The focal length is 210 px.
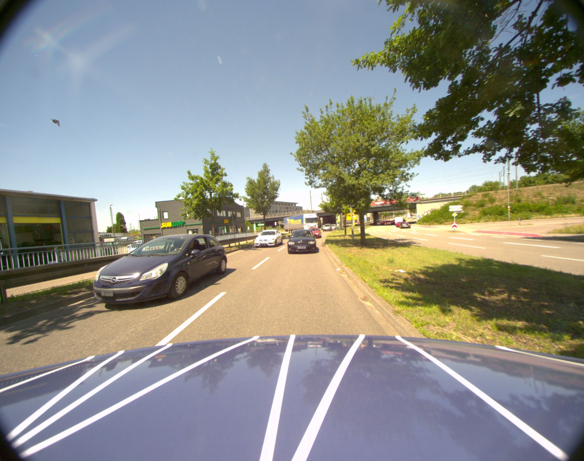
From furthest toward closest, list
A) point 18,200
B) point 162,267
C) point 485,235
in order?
1. point 485,235
2. point 18,200
3. point 162,267

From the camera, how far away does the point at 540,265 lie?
695cm

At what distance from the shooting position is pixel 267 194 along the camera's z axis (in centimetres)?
2515

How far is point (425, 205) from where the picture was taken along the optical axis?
57.0 metres

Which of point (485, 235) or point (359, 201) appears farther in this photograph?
point (485, 235)

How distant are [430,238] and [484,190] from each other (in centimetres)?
4793

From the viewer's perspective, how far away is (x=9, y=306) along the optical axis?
4.66m

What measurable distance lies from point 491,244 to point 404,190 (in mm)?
8047

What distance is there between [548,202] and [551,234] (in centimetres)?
3382

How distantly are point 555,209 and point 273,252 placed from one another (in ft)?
170

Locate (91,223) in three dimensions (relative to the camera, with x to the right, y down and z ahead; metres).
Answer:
(-19.47, -0.93, 19.83)

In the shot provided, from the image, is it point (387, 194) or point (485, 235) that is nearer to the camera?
point (387, 194)

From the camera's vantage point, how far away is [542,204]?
3768 cm

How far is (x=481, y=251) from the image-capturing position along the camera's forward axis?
10.6 meters

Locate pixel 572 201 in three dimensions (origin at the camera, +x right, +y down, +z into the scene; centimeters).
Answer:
(5035, -567, 3694)

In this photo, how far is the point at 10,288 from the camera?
407 centimetres

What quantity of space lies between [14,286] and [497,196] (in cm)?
6623

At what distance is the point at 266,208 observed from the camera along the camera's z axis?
24547 mm

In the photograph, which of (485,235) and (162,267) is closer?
(162,267)

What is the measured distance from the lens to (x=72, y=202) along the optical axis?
18.3 meters

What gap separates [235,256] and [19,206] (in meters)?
17.1

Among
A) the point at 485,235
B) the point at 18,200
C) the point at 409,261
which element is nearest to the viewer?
the point at 409,261

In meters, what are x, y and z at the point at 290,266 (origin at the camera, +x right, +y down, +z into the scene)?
(-0.14, 1.46, 8.86)
